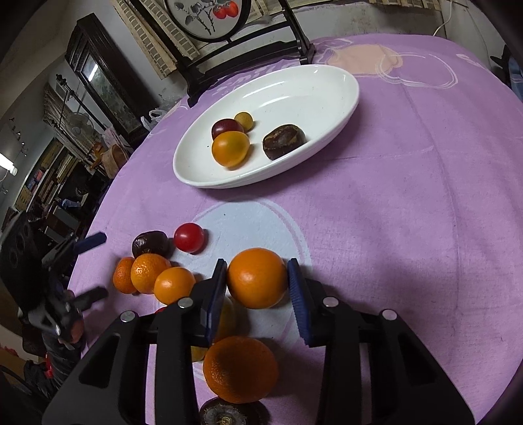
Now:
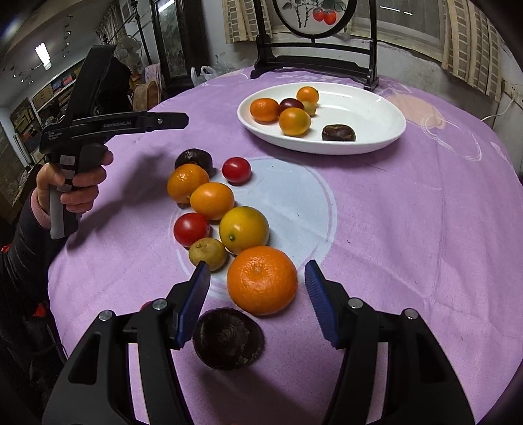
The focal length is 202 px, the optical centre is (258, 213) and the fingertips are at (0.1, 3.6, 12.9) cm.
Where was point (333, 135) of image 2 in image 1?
[275, 147]
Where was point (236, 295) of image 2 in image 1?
[216, 389]
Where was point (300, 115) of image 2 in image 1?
[232, 139]
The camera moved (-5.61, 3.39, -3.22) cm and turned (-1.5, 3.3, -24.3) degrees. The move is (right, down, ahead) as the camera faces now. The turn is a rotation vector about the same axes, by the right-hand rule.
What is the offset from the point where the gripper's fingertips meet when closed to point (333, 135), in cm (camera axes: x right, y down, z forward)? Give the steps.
In image 1: (275, 147)
Lens distortion: too large to triangulate
Estimated depth ≈ 20.5 cm
Right of the camera ≈ 8.4 cm
Down from the camera ≈ -8.8 cm
Offset = (right, down, depth) - fingertips = (8.4, -8.8, 20.5) - (0.1, 3.6, 12.9) = (8.3, -12.4, 7.6) cm
If I closed now, would that point be between the fingertips? no
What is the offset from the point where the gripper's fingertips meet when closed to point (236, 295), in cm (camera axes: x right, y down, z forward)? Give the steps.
In image 1: (216, 389)
Lens distortion: too large to triangulate
Estimated depth ≈ 11.5 cm
Right of the camera ≈ -1.4 cm
Down from the camera ≈ 5.0 cm
Offset = (right, down, depth) - fingertips = (-1.4, 5.0, 11.5) - (0.1, 3.6, 12.9) = (-1.5, 1.4, -1.4) cm
If I closed now, would that point be between the fingertips? yes
